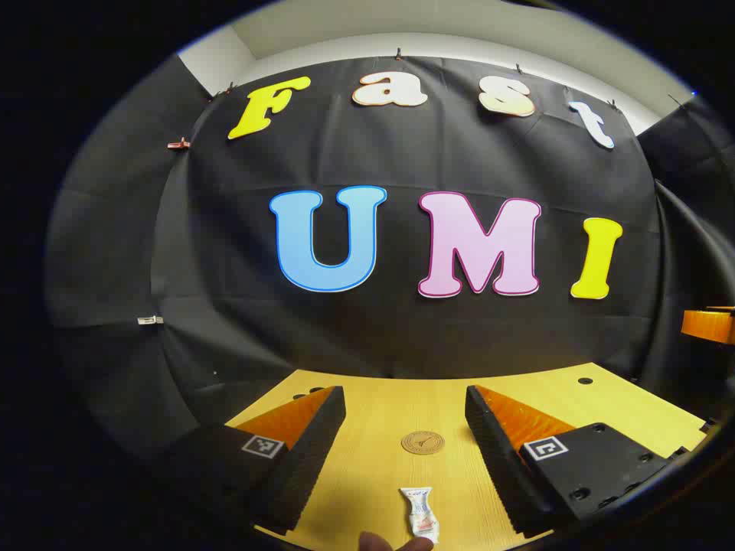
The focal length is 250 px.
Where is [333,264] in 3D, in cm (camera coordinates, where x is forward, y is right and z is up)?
(67.1, -9.5, 3.5)

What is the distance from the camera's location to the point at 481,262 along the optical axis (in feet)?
2.01

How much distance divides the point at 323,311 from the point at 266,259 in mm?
249

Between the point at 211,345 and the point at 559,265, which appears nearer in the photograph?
the point at 559,265

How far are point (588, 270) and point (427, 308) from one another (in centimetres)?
54.4

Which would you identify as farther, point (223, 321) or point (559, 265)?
point (223, 321)

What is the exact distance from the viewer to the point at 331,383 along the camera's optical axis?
2.259 ft

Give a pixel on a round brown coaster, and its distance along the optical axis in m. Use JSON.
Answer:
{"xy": [423, 442], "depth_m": 0.386}

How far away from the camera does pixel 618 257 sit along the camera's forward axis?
0.50 m

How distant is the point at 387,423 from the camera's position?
47.2 centimetres

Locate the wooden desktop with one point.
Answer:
(608, 405)

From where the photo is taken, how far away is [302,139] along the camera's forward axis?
26.33 inches

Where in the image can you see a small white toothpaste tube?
(419, 513)

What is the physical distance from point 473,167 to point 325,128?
48.7 centimetres

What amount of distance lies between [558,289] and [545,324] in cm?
12.8

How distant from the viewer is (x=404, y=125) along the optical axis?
62.5cm

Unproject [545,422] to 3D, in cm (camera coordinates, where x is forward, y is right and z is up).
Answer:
(7.1, 7.9, -7.8)

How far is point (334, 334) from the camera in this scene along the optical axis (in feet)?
2.30

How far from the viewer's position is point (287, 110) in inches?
26.66
